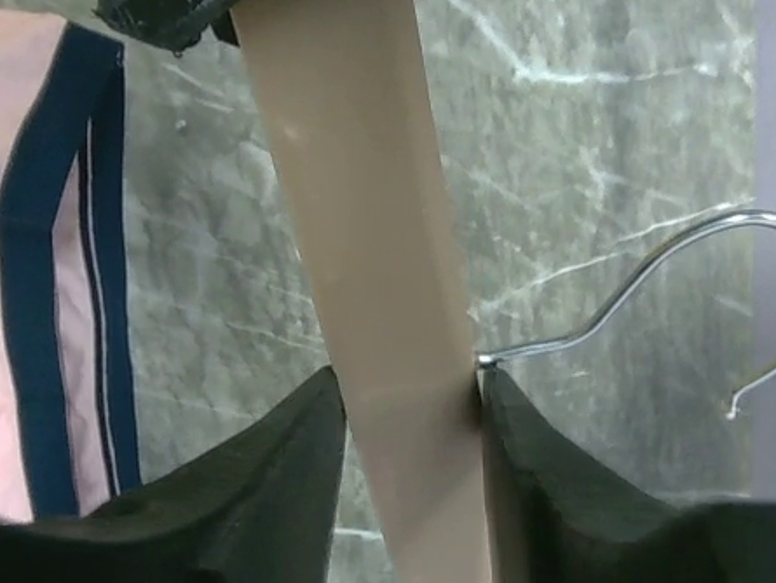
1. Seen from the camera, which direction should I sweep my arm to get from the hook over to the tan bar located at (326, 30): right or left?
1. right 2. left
2.
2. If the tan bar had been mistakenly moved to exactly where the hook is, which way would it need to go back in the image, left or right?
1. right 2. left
2.
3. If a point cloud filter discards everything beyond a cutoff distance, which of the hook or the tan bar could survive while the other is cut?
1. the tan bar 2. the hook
1.
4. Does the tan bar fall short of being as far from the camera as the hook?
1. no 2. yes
2.
